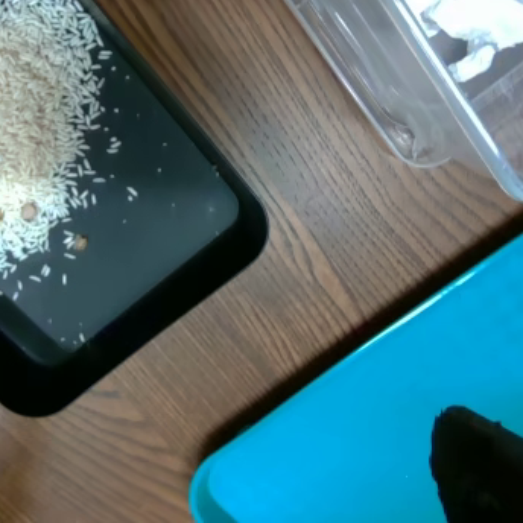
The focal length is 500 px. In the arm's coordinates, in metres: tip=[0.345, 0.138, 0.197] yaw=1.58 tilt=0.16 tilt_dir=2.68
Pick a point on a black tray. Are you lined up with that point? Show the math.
Black tray: at (175, 240)
Where the gripper would land: (174, 201)
Gap right in the picture ≈ 0.001 m
Gap up in the picture ≈ -0.024 m
Picture right, in the arm's axes = (cos(yaw), sin(yaw)) = (cos(1.58), sin(1.58)) = (-0.009, 1.000)
Picture up, in the arm's axes = (-sin(yaw), cos(yaw)) = (-1.000, -0.009)
Move = gap right * picture right + gap up * picture up = 0.001 * (-0.009, 1.000) + (-0.024) * (-1.000, -0.009) = (0.024, 0.001) m
Target = tip + move = (0.345, 0.138) + (0.024, 0.001) = (0.369, 0.139) m
Length of the move = sqrt(0.024^2 + 0.001^2) = 0.024 m
Lined up (within 0.02 m)? 0.024 >= 0.02, so no
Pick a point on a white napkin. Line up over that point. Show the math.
White napkin: at (496, 11)
Where the gripper would land: (174, 201)
Gap right in the picture ≈ 0.149 m
Gap up in the picture ≈ 0.099 m
Picture right, in the arm's axes = (cos(yaw), sin(yaw)) = (cos(1.58), sin(1.58)) = (-0.009, 1.000)
Picture up, in the arm's axes = (-sin(yaw), cos(yaw)) = (-1.000, -0.009)
Move = gap right * picture right + gap up * picture up = 0.149 * (-0.009, 1.000) + 0.099 * (-1.000, -0.009) = (-0.100, 0.148) m
Target = tip + move = (0.345, 0.138) + (-0.100, 0.148) = (0.245, 0.286) m
Length of the move = sqrt((-0.100)^2 + 0.148^2) = 0.179 m
Lined up before moving (within 0.02 m)? 0.179 >= 0.02, so no
